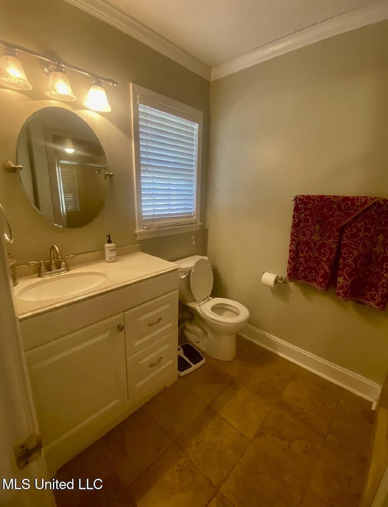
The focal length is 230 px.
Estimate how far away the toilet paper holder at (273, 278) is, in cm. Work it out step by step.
Edges: (261, 274), (288, 282)
Real span: about 23.1 cm
Apparent span = sqrt((288 - 261)^2 + (282 - 274)^2) = 28 px
Distance = focal length * real span / apparent span = 230 * 23.1 / 28 = 189.8 cm
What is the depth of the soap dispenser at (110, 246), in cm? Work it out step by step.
Edges: (109, 234), (111, 262)
Real span: about 19.1 cm
Apparent span = sqrt((111 - 109)^2 + (262 - 234)^2) = 28 px
Distance = focal length * real span / apparent span = 230 * 19.1 / 28 = 156.9 cm
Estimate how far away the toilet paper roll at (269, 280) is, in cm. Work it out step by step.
Edges: (261, 277), (277, 282)
Real span: about 13.9 cm
Apparent span = sqrt((277 - 261)^2 + (282 - 277)^2) = 17 px
Distance = focal length * real span / apparent span = 230 * 13.9 / 17 = 188.1 cm
